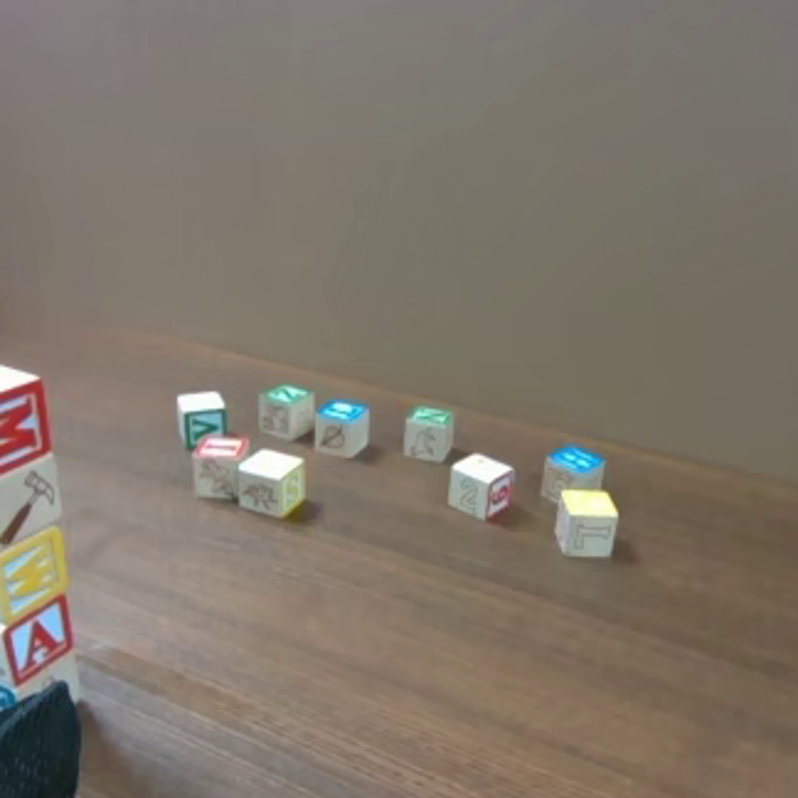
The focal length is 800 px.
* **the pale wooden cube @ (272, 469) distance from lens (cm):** 49.3
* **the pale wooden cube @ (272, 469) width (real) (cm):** 4.0
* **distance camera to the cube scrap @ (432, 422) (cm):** 58.0
